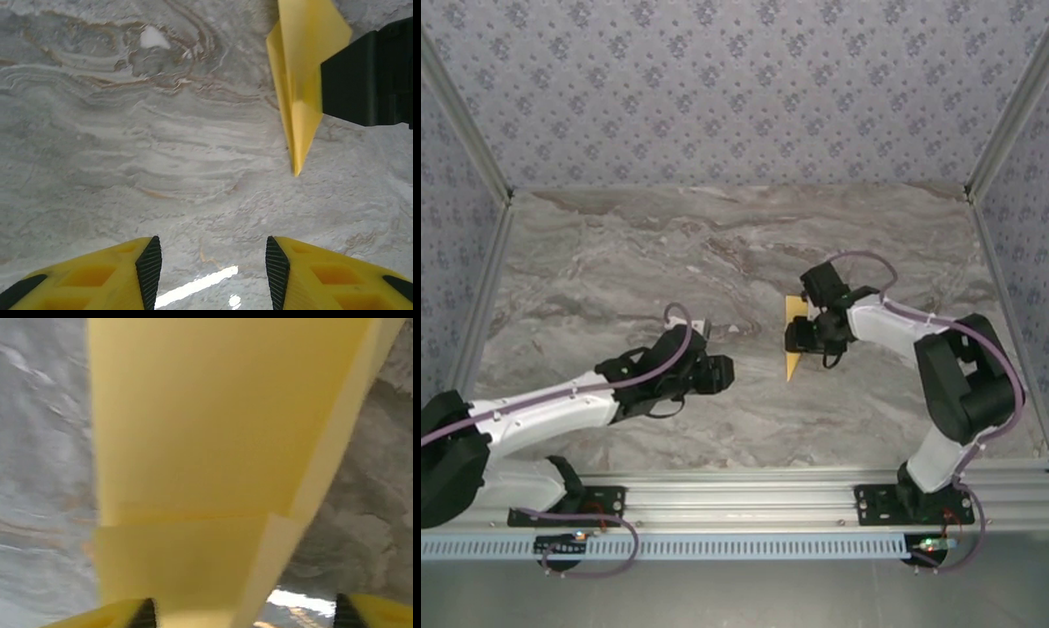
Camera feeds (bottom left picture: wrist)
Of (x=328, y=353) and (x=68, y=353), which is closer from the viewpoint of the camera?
(x=328, y=353)

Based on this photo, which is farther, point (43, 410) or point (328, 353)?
point (43, 410)

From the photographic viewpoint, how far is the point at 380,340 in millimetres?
82

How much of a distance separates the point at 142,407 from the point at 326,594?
0.059 metres

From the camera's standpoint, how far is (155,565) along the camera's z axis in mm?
108

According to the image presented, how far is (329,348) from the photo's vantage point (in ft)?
0.277

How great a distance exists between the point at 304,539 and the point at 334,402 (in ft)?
0.103

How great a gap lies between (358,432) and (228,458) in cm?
2.8

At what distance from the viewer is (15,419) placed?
0.116 m

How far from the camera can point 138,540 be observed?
10.9cm

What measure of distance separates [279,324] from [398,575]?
0.192ft

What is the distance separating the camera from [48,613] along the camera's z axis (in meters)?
0.129

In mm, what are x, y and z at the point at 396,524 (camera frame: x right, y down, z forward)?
(40, 11, 92)

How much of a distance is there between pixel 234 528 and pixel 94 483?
1.46 inches

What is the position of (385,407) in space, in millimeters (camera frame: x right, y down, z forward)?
(36, -13, 87)

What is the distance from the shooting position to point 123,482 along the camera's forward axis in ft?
0.352

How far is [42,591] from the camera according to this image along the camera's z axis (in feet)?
0.420

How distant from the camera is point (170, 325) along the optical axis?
3.68 inches

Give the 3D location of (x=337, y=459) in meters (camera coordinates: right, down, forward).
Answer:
(0.027, -0.003, 0.093)
